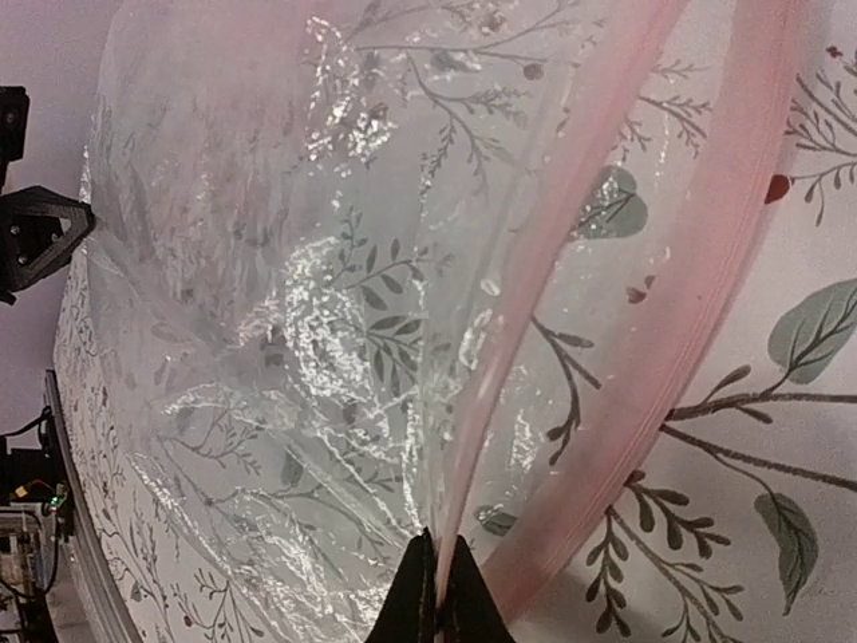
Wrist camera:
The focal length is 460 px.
Laterally, the pale pink zip strip at (718, 227) lies away from the gripper tips by 6.1 centimetres to the right.
For the jaws to point directly at the pale pink zip strip at (718, 227), the camera frame direction is up.
Along the tool axis, the pale pink zip strip at (718, 227) sits beyond the tool tip by 2.2 centimetres.
